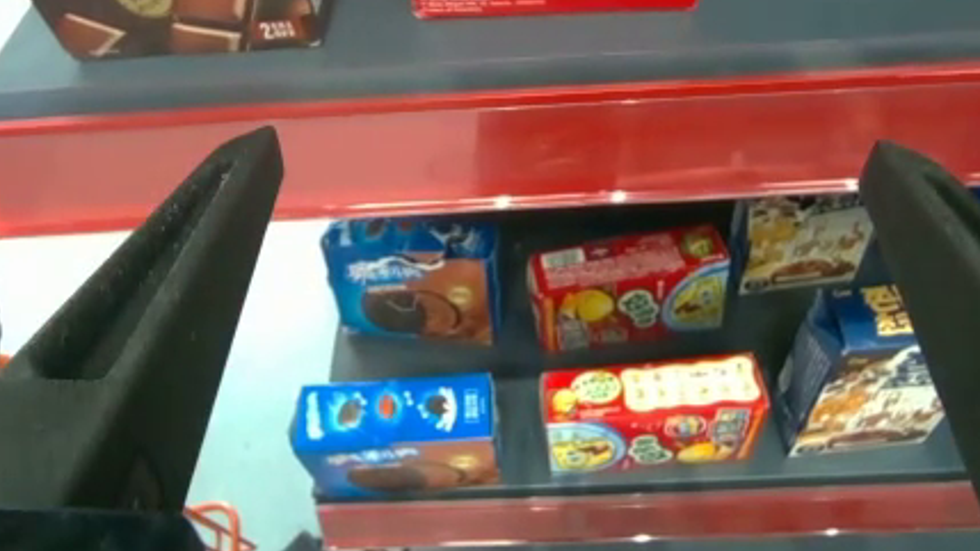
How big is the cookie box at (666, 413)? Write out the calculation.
Real span ≈ 13.0 cm
Endpoints: (543, 425), (769, 404)
Span in pixels = √((769 − 543)² + (425 − 404)²) = 227 px
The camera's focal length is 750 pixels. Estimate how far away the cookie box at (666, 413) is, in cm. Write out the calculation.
Depth = focal length × real span / span in pixels = 750 × 13.0 / 227 = 43.0 cm
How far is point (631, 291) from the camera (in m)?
0.486
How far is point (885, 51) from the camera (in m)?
0.211
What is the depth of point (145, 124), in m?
0.216
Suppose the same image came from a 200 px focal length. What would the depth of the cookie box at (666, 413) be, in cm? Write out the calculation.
Depth = focal length × real span / span in pixels = 200 × 13.0 / 227 = 11.5 cm
